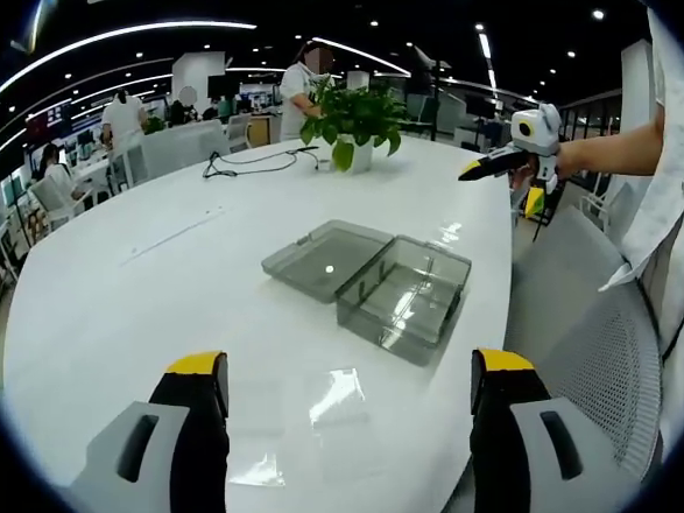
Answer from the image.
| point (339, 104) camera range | 63.8 centimeters |
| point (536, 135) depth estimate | 25.3 centimeters |
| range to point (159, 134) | 75.4 centimeters |
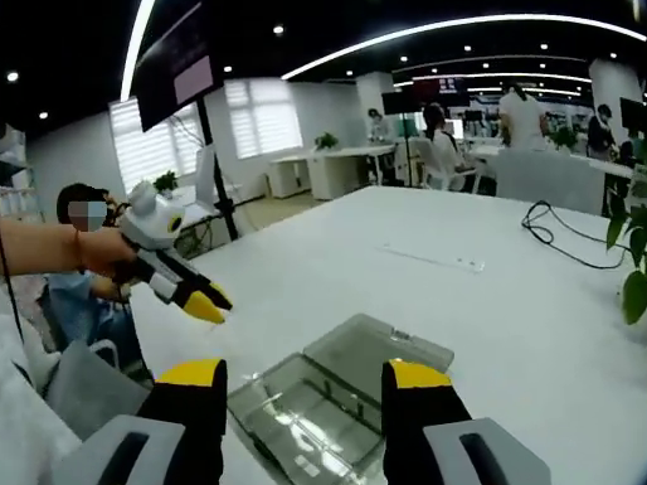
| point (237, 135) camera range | 488.1 centimeters |
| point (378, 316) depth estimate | 42.1 centimeters |
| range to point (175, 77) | 72.5 centimeters |
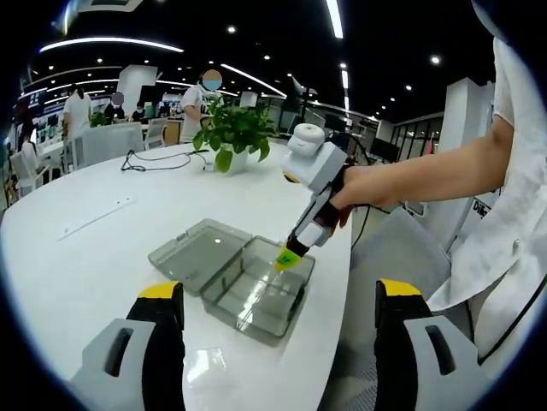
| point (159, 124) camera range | 218.5 centimeters |
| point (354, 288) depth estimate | 31.0 centimeters |
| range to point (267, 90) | 494.4 centimeters |
